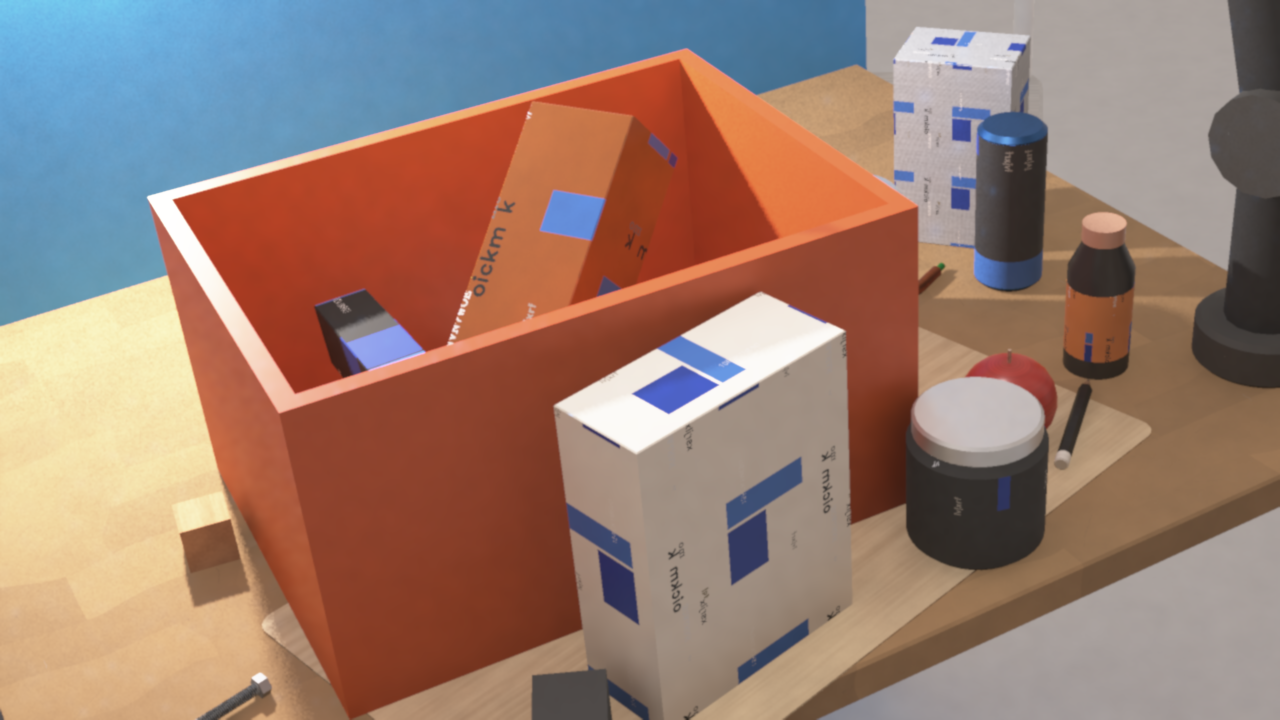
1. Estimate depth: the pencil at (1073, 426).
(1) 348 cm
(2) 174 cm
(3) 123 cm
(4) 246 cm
3
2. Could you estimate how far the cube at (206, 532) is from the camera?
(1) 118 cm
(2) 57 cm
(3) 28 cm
1
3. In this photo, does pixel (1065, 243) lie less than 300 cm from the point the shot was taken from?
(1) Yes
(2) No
1
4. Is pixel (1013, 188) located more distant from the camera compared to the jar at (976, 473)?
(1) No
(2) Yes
2
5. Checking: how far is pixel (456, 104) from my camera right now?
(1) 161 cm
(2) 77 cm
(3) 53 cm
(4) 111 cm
1
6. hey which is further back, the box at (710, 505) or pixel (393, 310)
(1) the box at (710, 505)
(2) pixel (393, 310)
2
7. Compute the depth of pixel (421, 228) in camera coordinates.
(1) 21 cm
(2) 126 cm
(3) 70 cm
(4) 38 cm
2
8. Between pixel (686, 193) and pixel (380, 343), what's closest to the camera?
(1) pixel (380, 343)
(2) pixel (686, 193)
1
